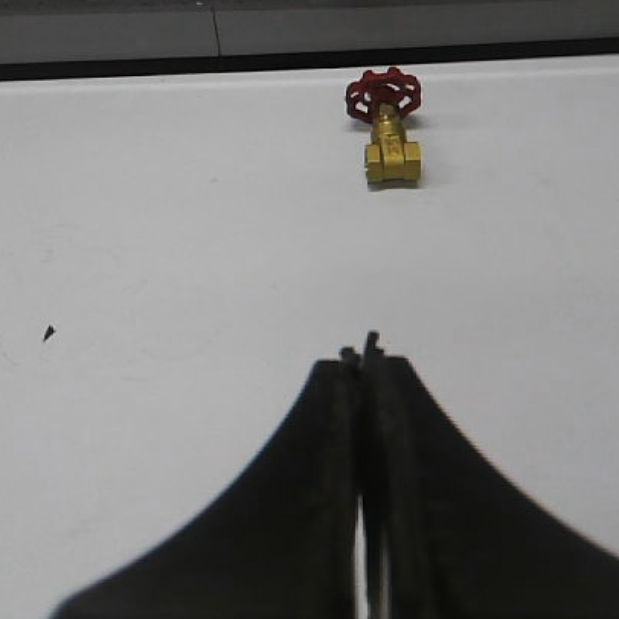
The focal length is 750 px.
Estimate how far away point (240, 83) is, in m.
0.549
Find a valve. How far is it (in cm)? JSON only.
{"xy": [383, 98], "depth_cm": 48.9}
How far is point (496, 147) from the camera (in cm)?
50.2
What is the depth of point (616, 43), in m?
0.571
